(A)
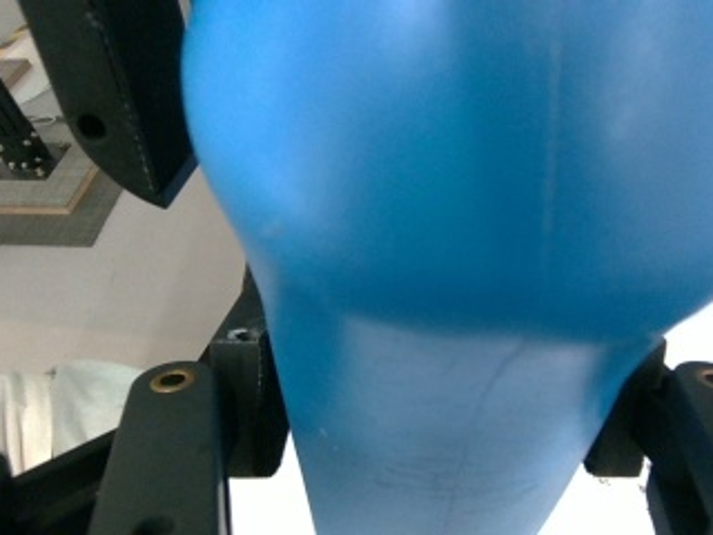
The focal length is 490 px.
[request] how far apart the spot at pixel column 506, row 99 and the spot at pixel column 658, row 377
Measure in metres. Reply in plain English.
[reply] Going straight from the spot at pixel column 506, row 99 to the spot at pixel column 658, row 377 covers 0.061m.
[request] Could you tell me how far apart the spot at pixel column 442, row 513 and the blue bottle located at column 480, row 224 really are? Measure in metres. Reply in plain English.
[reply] The distance from the spot at pixel column 442, row 513 to the blue bottle located at column 480, row 224 is 0.059m.
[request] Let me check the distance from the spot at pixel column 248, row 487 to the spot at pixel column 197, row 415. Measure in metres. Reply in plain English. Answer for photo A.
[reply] The distance separating the spot at pixel column 248, row 487 and the spot at pixel column 197, row 415 is roughly 0.227m.
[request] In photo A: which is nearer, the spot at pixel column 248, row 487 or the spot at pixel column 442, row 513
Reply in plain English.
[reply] Between the spot at pixel column 248, row 487 and the spot at pixel column 442, row 513, the one that comes first in depth is the spot at pixel column 442, row 513.
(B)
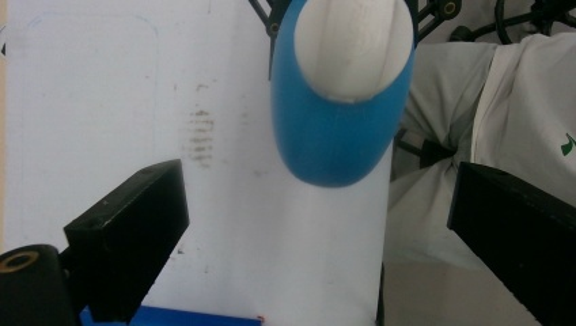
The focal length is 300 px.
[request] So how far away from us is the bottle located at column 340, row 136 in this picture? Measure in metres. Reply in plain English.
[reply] From the lens, the bottle located at column 340, row 136 is about 0.104m away.
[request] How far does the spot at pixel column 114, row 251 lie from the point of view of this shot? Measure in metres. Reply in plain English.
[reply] Relative to the camera, the spot at pixel column 114, row 251 sits at a depth of 0.064m.
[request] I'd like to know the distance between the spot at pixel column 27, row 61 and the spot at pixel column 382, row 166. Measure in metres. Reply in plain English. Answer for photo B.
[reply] The spot at pixel column 382, row 166 lies at a distance from the spot at pixel column 27, row 61 of about 0.475m.
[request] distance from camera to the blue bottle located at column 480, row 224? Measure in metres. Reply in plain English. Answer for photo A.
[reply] The camera sees the blue bottle located at column 480, row 224 at a depth of 0.040m.
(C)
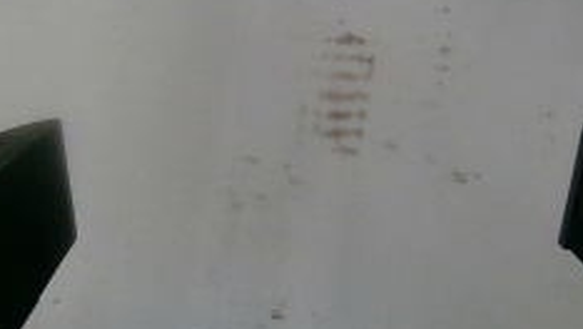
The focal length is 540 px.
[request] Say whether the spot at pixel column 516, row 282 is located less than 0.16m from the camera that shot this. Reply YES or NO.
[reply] NO.
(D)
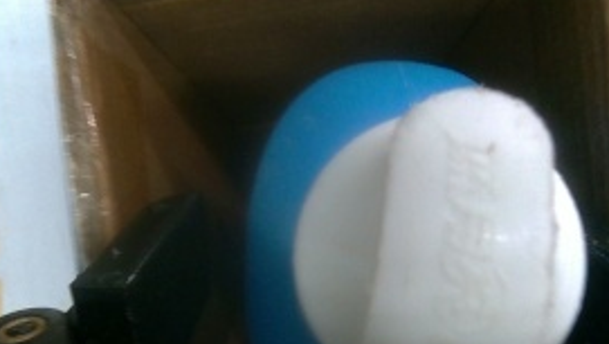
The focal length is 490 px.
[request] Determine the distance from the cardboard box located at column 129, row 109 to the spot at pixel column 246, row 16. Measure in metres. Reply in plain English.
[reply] Straight-line distance, the cardboard box located at column 129, row 109 to the spot at pixel column 246, row 16: 0.036m.
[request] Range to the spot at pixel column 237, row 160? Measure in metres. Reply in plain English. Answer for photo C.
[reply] From the lens, the spot at pixel column 237, row 160 is about 0.340m away.
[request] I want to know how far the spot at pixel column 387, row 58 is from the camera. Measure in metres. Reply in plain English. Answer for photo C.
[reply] The range from the camera to the spot at pixel column 387, row 58 is 0.317m.
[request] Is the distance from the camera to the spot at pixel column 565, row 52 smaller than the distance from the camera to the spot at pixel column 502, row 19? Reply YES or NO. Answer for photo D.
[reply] YES.
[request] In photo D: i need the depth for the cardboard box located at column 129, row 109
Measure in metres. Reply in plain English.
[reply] The cardboard box located at column 129, row 109 lies at roughly 0.111m from the camera.
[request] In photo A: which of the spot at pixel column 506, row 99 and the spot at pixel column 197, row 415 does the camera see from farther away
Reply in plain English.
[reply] Comparing the spot at pixel column 197, row 415 and the spot at pixel column 506, row 99, the more distant object is the spot at pixel column 197, row 415.
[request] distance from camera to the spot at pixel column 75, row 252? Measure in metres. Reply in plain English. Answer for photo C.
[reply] The spot at pixel column 75, row 252 lies at roughly 0.366m from the camera.
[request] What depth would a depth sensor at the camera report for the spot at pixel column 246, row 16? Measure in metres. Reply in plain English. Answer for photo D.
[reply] The spot at pixel column 246, row 16 appears at a camera distance of 0.123m.
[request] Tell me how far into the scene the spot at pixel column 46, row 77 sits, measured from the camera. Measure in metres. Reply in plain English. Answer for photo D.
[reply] The distance between the lens and the spot at pixel column 46, row 77 is 0.270m.
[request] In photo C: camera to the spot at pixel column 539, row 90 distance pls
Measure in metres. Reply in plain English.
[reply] The estimated depth of the spot at pixel column 539, row 90 from the camera is 0.311m.
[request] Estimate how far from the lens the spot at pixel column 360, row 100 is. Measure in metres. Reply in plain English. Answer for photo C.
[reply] Relative to the camera, the spot at pixel column 360, row 100 sits at a depth of 0.324m.
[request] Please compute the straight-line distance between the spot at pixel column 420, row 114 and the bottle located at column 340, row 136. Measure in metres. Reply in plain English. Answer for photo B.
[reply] The spot at pixel column 420, row 114 and the bottle located at column 340, row 136 sit about 0.448m from each other.
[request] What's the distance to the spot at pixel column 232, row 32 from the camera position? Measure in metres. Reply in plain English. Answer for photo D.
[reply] The spot at pixel column 232, row 32 lies at roughly 0.130m from the camera.
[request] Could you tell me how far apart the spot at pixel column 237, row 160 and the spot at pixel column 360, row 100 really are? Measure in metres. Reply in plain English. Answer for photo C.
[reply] The actual distance between the spot at pixel column 237, row 160 and the spot at pixel column 360, row 100 is close to 0.084m.
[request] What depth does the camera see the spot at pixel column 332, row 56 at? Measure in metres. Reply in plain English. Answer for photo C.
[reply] From the lens, the spot at pixel column 332, row 56 is about 0.320m away.
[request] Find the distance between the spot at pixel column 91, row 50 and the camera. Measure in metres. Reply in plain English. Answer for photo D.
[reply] The camera depth at the spot at pixel column 91, row 50 is 0.096m.
